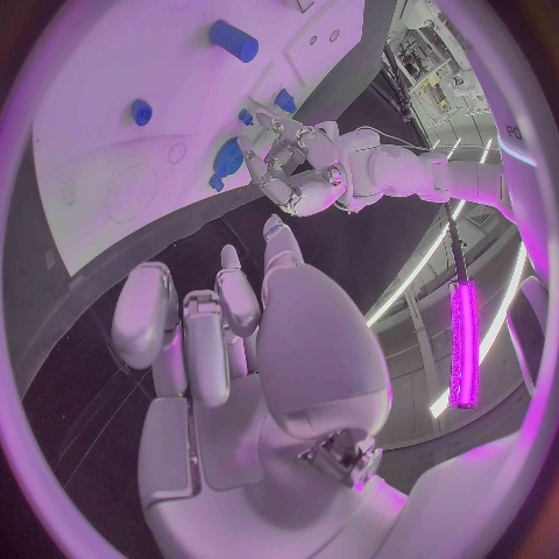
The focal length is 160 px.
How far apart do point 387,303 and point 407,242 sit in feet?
3.821

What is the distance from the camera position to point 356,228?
103.0 cm

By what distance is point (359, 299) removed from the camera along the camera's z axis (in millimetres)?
1169

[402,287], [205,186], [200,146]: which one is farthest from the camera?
[402,287]

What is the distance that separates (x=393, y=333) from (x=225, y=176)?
2883 millimetres

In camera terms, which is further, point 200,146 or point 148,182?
point 200,146

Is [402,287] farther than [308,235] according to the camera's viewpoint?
Yes

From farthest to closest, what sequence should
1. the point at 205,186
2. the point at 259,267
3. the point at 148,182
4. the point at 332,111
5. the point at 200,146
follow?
the point at 259,267 > the point at 332,111 > the point at 205,186 > the point at 200,146 > the point at 148,182

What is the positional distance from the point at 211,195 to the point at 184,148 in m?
0.133

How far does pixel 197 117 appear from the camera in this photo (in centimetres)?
11.5

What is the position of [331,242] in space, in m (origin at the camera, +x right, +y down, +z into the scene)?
(0.411, -0.212, 1.074)

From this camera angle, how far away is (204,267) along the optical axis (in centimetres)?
75.1

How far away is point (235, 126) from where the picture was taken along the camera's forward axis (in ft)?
0.595

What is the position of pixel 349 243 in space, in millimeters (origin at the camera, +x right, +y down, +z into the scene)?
(557, -210, 1065)

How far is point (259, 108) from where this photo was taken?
6.98 inches

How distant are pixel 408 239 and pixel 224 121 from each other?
1453 millimetres

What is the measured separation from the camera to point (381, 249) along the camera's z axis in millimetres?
1052

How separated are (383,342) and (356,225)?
200.2 centimetres

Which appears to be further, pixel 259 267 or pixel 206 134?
pixel 259 267

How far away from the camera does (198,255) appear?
2.381 ft

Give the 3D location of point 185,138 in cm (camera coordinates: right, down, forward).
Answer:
(-9.8, -12.7, 13.1)

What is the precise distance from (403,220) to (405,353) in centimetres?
202.6

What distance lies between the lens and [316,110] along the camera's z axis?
1.024ft
